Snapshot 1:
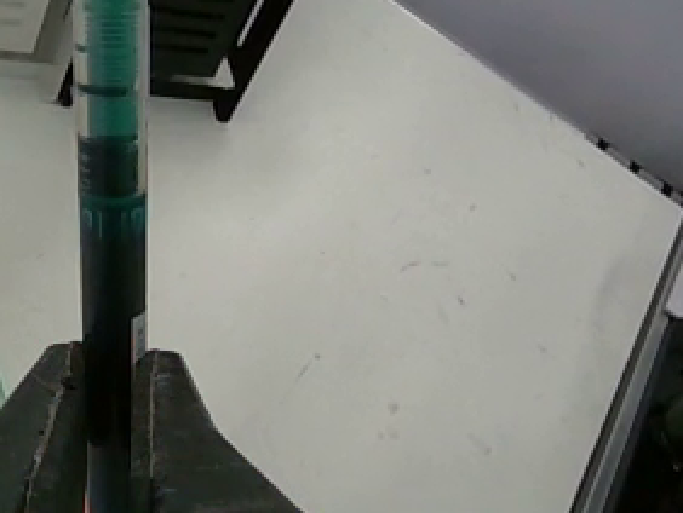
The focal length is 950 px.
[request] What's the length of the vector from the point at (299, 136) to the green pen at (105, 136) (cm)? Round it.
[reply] 49
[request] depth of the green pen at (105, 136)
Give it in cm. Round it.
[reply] 12
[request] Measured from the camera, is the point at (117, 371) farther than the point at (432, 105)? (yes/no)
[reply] No.
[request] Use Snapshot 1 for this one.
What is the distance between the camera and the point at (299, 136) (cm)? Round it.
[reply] 61
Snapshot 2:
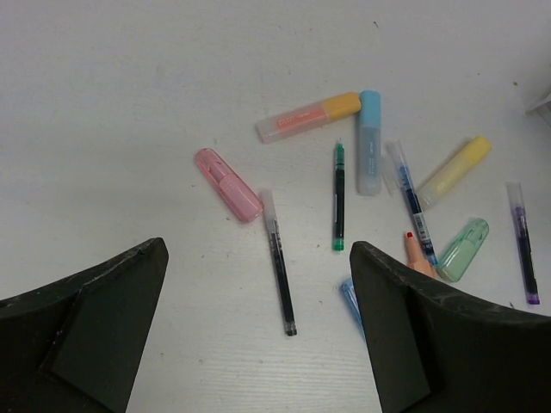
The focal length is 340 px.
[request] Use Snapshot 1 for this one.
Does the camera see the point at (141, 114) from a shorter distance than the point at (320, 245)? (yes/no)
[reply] Yes.
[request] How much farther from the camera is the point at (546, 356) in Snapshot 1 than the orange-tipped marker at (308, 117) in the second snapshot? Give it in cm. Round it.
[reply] 24
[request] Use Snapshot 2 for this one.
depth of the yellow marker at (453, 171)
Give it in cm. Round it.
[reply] 38
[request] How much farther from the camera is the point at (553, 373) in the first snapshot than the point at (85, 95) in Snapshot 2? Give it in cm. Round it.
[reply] 26
